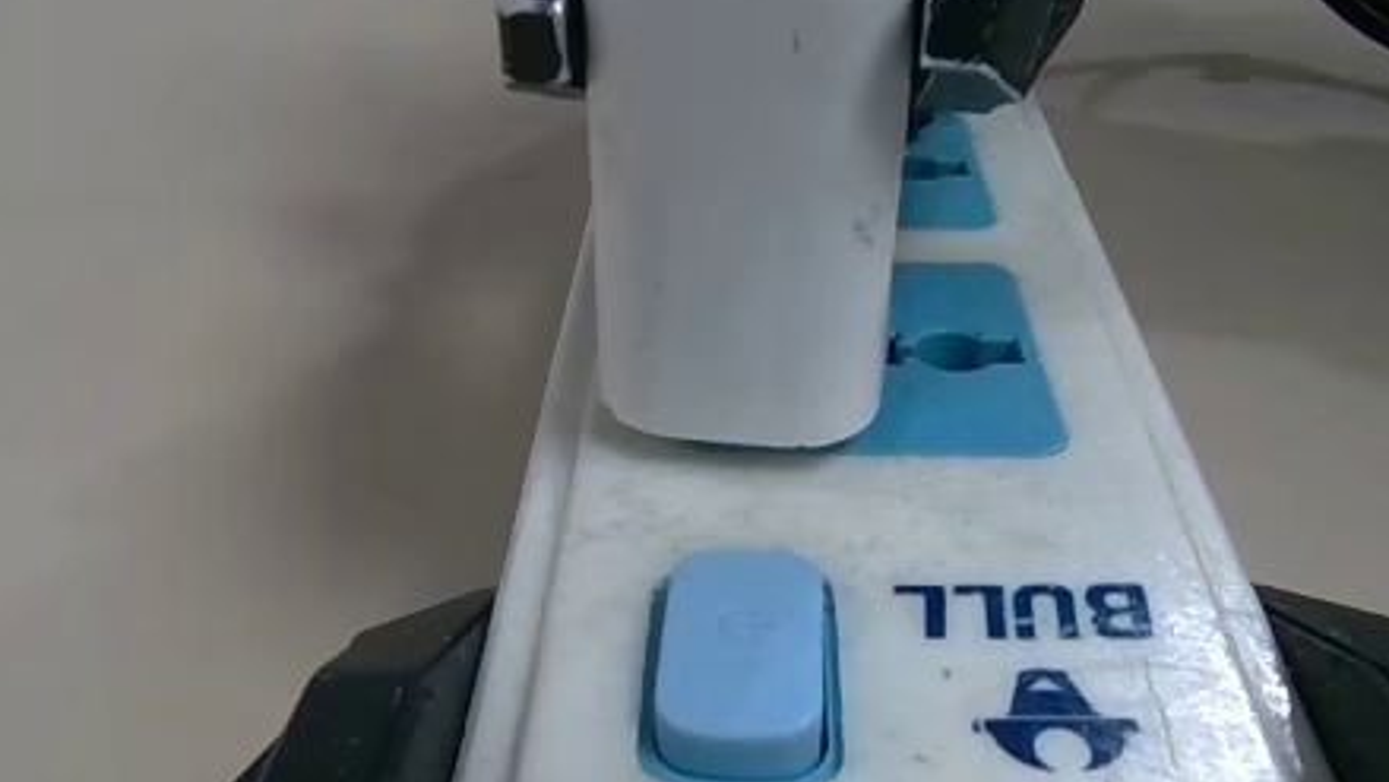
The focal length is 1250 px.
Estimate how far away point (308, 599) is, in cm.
13.6
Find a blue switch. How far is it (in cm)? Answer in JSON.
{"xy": [738, 710], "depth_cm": 8.0}
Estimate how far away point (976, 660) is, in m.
0.088
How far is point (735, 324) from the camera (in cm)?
9.2
